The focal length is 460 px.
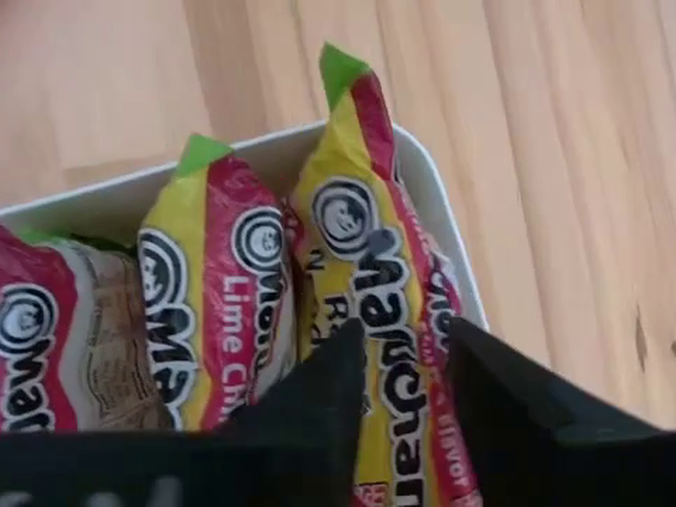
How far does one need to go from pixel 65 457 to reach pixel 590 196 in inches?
10.09

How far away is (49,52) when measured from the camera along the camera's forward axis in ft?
0.726

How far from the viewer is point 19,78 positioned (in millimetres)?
220

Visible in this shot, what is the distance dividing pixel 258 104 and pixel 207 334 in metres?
0.146

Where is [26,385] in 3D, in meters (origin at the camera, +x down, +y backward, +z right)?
(0.032, -0.115, -0.075)

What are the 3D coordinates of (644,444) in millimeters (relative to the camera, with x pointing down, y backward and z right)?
(17, -39, 28)

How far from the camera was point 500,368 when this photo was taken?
0.075 meters

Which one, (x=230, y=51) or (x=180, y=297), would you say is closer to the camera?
(x=180, y=297)

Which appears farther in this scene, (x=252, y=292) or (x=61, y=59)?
(x=61, y=59)

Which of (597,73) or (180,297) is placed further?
(597,73)

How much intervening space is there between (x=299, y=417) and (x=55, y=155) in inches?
8.36

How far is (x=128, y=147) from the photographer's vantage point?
0.222m

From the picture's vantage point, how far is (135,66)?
223mm

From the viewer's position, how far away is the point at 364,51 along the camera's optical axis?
0.758 ft

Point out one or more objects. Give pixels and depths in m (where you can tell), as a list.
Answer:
- yellow-green packet (392, 268): 0.116 m
- white tray (272, 141)

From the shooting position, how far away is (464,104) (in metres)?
0.233

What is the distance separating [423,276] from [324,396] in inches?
2.22

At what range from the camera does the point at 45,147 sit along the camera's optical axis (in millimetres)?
220
